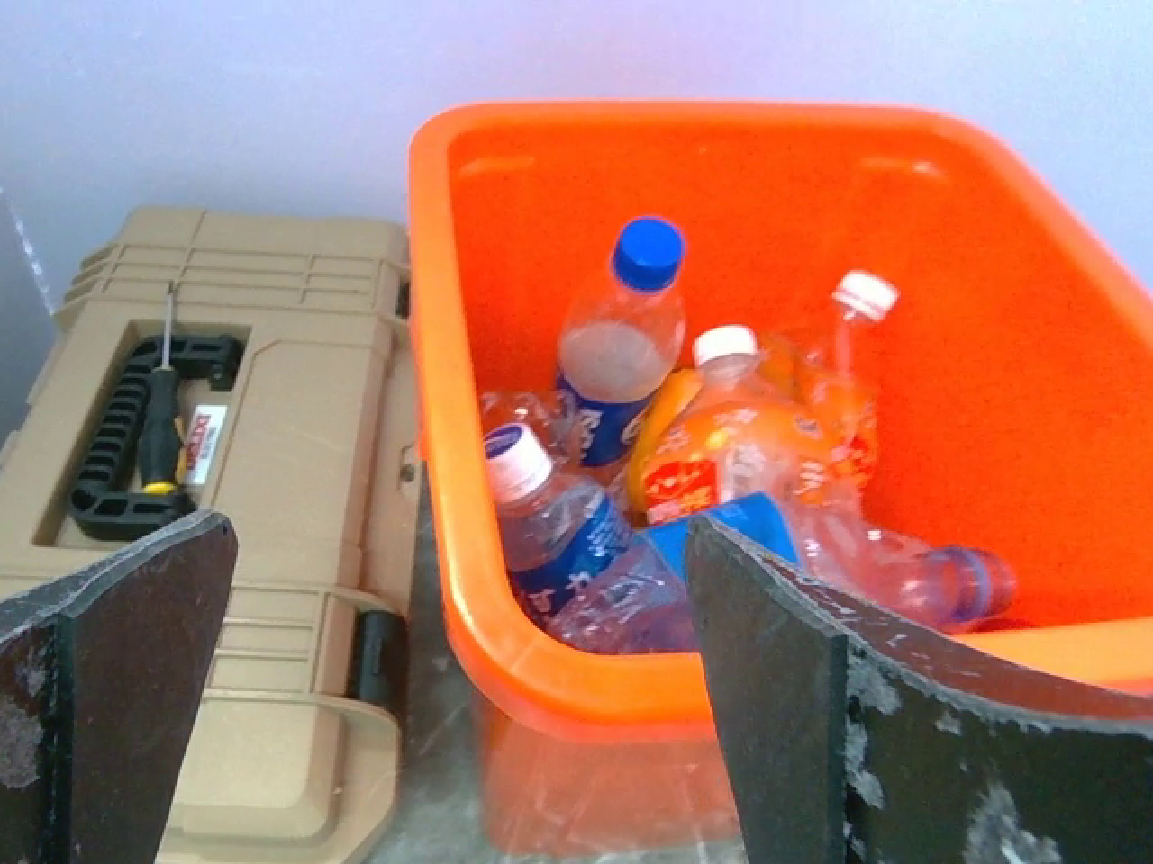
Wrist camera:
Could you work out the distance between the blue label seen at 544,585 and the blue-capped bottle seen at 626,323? 13.2cm
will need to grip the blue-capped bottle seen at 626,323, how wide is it 5.9cm
